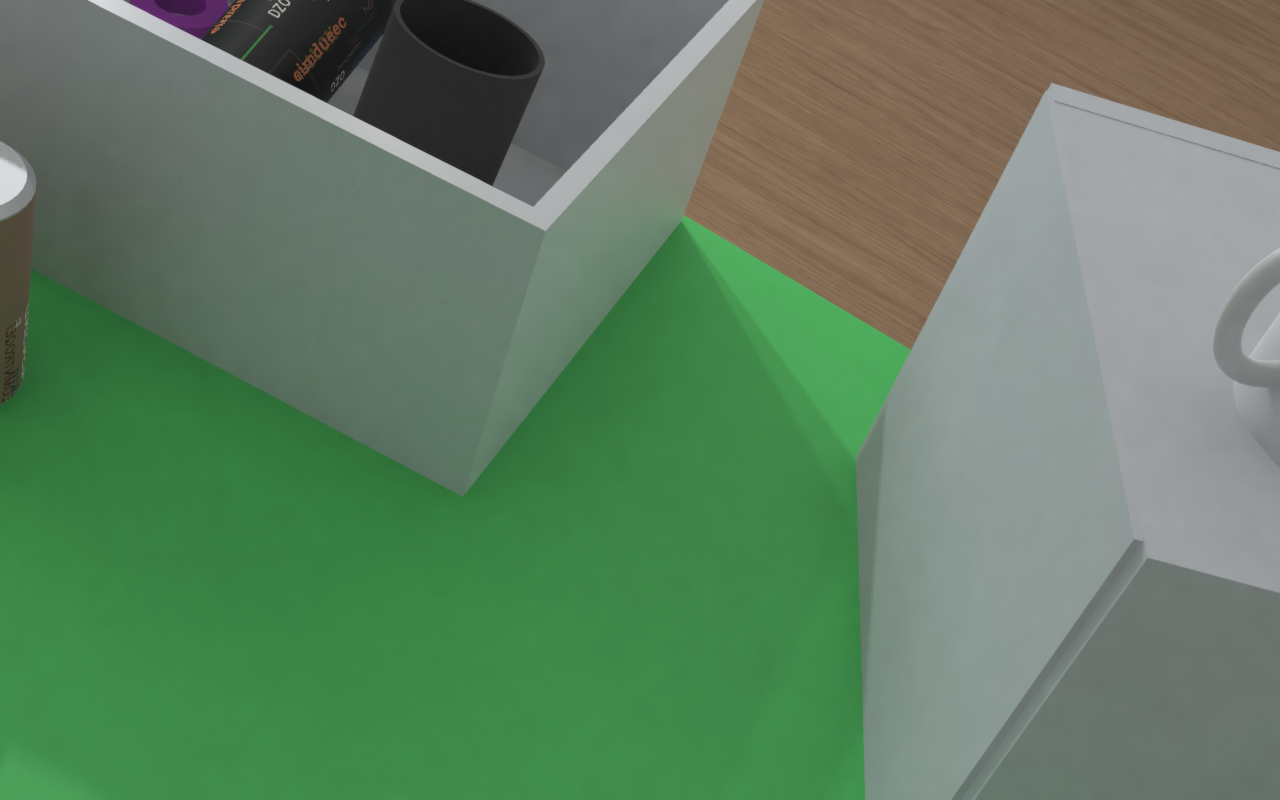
[request] How far from the camera would you say the mug at (447, 90) is (inches)? No need to be exact.
[reply] 33
[request] From the camera, how far is the surface at (251, 22) (inches)? No need to be exact.
[reply] 36
[request] Quick one: depth of the surface at (883, 601) (inches)? No need to be exact.
[reply] 33
